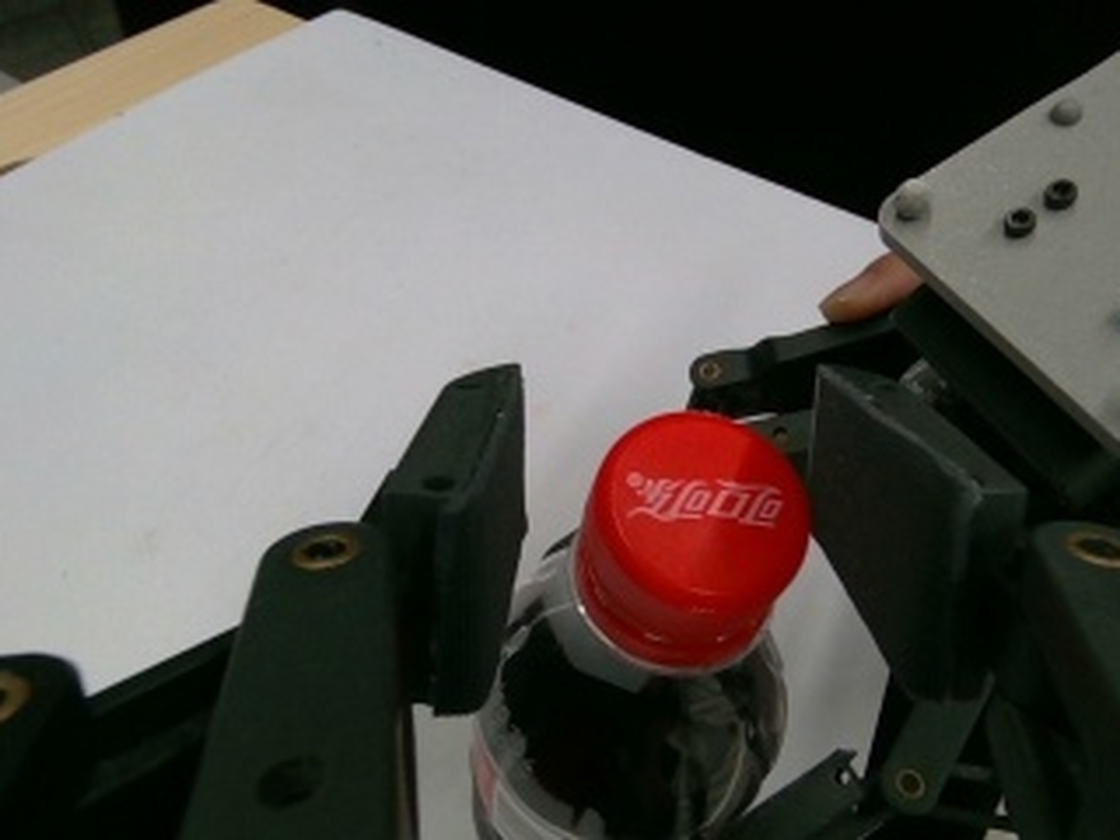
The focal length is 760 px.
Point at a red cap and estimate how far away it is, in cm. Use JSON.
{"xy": [694, 533], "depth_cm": 9.3}
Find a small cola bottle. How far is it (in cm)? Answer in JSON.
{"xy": [631, 715], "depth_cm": 12.7}
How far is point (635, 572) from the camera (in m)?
0.09
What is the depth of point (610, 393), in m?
0.37
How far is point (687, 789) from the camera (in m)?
0.13
